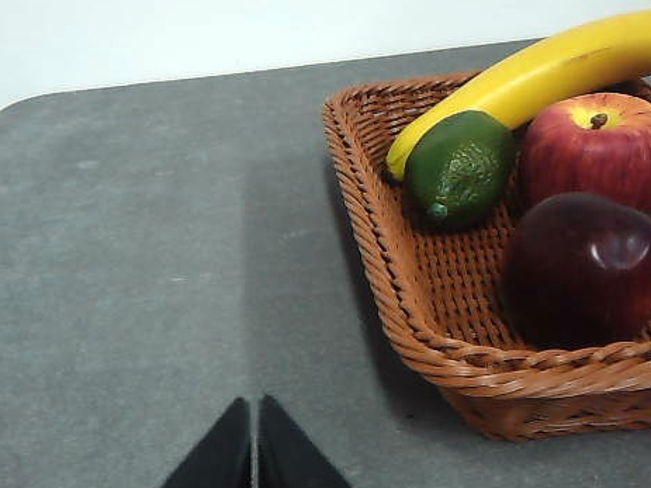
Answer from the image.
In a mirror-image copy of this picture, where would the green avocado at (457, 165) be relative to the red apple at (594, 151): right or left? Right
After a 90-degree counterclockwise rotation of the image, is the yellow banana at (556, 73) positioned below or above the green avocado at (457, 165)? Above
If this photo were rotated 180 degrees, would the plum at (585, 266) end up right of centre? No
